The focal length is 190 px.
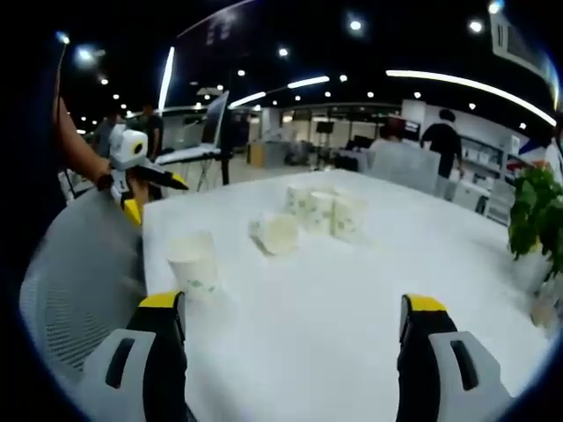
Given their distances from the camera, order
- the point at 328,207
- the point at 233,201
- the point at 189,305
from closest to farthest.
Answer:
the point at 189,305 → the point at 328,207 → the point at 233,201

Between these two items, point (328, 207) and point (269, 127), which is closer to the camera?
point (328, 207)

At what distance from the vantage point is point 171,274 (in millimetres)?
250

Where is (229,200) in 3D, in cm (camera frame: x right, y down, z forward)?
(-19.6, -4.1, 58.0)

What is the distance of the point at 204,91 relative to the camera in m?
4.26

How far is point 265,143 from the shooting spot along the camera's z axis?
16.918ft

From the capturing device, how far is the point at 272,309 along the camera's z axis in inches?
8.50

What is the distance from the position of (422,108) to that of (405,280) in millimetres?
5338

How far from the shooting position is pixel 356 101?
15.258 ft

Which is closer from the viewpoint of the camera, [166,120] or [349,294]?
[349,294]

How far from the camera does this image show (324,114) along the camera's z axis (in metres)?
5.16

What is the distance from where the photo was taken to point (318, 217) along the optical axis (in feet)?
1.29

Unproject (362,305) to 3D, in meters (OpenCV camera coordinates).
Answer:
(0.102, 0.128, 0.222)

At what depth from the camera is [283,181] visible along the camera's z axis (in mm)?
840

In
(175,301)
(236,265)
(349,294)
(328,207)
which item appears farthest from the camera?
(328,207)

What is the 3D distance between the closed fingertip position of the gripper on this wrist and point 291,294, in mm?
130

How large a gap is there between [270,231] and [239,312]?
150 mm

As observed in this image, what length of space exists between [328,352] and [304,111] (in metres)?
6.08

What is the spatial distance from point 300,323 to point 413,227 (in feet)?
1.45

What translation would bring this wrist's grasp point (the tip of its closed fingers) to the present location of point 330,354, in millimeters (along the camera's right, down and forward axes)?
(33, 98, 28)

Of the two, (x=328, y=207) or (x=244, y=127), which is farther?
(x=244, y=127)

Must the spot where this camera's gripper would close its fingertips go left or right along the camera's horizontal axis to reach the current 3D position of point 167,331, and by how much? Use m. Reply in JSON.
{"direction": "left", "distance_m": 0.067}

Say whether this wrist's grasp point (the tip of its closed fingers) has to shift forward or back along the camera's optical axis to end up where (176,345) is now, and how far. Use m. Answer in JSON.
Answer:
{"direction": "back", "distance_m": 0.074}

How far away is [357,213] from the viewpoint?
1.172 ft

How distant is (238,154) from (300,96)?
274.3cm

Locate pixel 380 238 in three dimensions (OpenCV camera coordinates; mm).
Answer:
(211, 59, 394)

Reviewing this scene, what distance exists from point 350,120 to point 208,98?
470.4 centimetres
